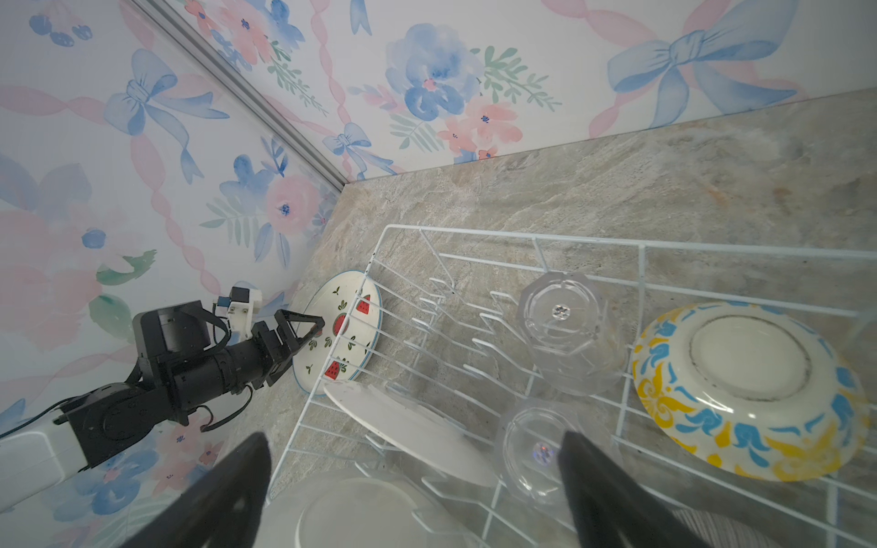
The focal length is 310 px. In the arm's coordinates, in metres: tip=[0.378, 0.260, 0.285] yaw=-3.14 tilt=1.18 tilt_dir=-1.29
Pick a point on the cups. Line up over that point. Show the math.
Cups: pixel (539, 454)
Going straight down, the gripper lands at: (543, 480)
Gap right in the picture ≈ 0.001 m
Gap up in the picture ≈ 0.014 m
Picture right, in the arm's axes = (cos(yaw), sin(yaw)) = (cos(-3.14), sin(-3.14)) = (-1.000, -0.002)
Picture up, in the arm's axes = (-sin(yaw), cos(yaw)) = (0.002, -1.000)
Move = gap right · picture right + gap up · picture up = 0.001 · (-1.000, -0.002) + 0.014 · (0.002, -1.000) = (-0.001, -0.014) m
Goal = tip + move = (0.378, 0.260) + (-0.001, -0.014) = (0.377, 0.246) m
Distance to move = √((-0.001)² + (-0.014)²) = 0.014 m
Lined up to begin with (within 0.02 m)? 0.014 < 0.02, so yes
